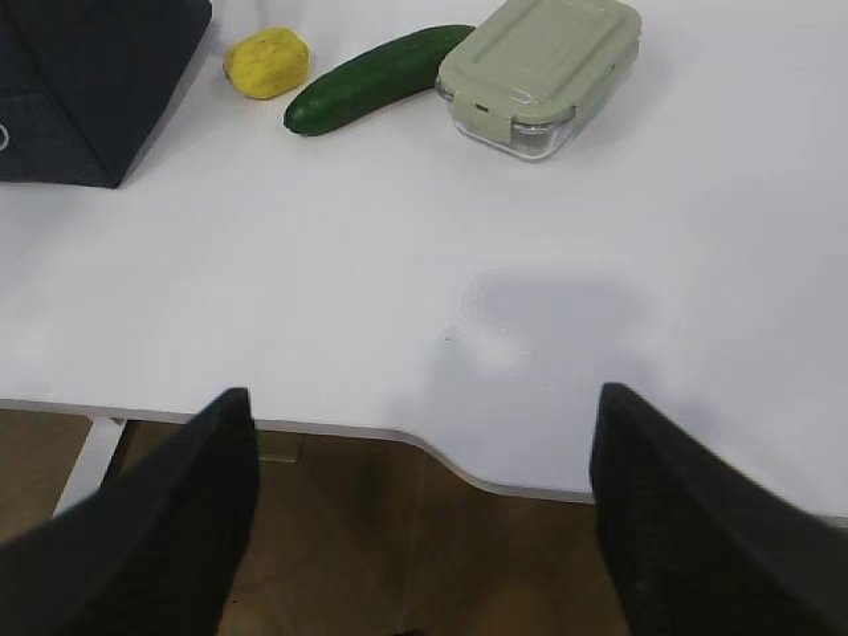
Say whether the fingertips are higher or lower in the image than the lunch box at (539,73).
In the image, the fingertips appear lower than the lunch box at (539,73).

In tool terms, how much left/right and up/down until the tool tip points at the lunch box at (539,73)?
Shift 8.6 centimetres to the right and 2.7 centimetres up.

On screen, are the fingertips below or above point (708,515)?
The fingertips appear above point (708,515) in the frame.

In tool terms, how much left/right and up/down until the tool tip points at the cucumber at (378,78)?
Shift 2.4 centimetres to the left and 1.8 centimetres up.

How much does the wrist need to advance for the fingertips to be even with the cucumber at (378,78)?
41.3 centimetres in the pointing direction.

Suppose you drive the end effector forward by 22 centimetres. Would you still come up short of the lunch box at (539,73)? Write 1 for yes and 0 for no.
1

